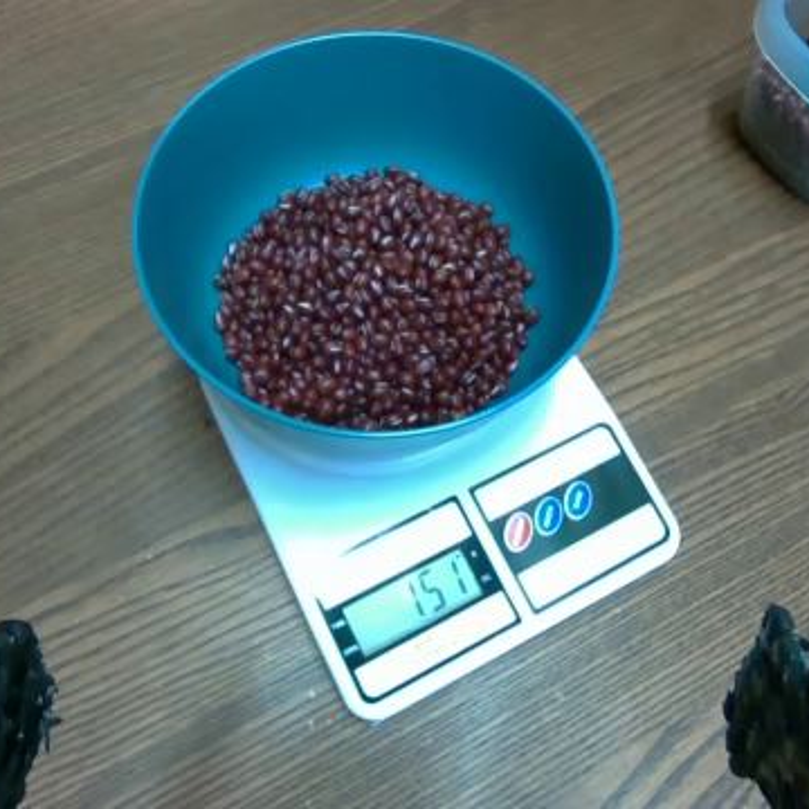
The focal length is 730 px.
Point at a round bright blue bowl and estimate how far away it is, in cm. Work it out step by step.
Pixel: (369, 100)
Edges: (219, 79), (532, 392)
Span in the image = √((532 - 219)² + (392 - 79)²) = 443 px
Actual span ≈ 16.6 cm
Depth = focal length · actual span / span in the image = 730 · 16.6 / 443 = 27.4 cm
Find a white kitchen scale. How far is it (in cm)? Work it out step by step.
Pixel: (450, 547)
Edges: (279, 559), (606, 404)
Span in the image = √((606 - 279)² + (559 - 404)²) = 362 px
Actual span ≈ 15.1 cm
Depth = focal length · actual span / span in the image = 730 · 15.1 / 362 = 30.5 cm
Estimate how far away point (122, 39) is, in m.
0.42
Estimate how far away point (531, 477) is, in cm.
30.2
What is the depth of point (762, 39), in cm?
34.3
